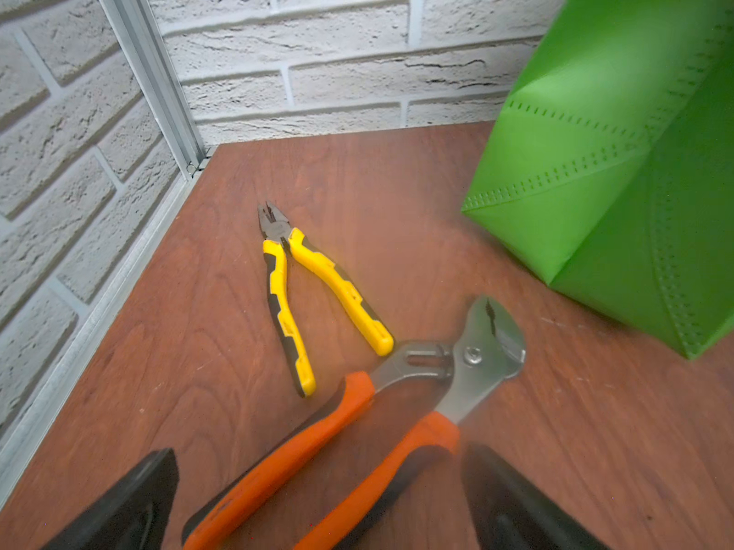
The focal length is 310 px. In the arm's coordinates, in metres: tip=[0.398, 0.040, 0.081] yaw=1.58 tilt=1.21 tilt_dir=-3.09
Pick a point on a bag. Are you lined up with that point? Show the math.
Bag: pixel (620, 189)
Where the gripper would land, going straight down: (339, 498)
Error right in the image ≈ 0.151 m
Error up in the image ≈ 0.109 m
Image right, in the arm's axes = (cos(yaw), sin(yaw)) = (cos(1.58), sin(1.58)) = (-0.009, 1.000)
Image up, in the arm's axes = (-sin(yaw), cos(yaw)) = (-1.000, -0.009)
Move = error right × image right + error up × image up = 0.151 × (-0.009, 1.000) + 0.109 × (-1.000, -0.009) = (-0.110, 0.150) m
Goal = tip + move = (0.398, 0.040) + (-0.110, 0.150) = (0.288, 0.190) m
Length of the move = √((-0.110)² + 0.150²) = 0.186 m
Lined up (within 0.02 m)? 0.186 ≥ 0.02, so no
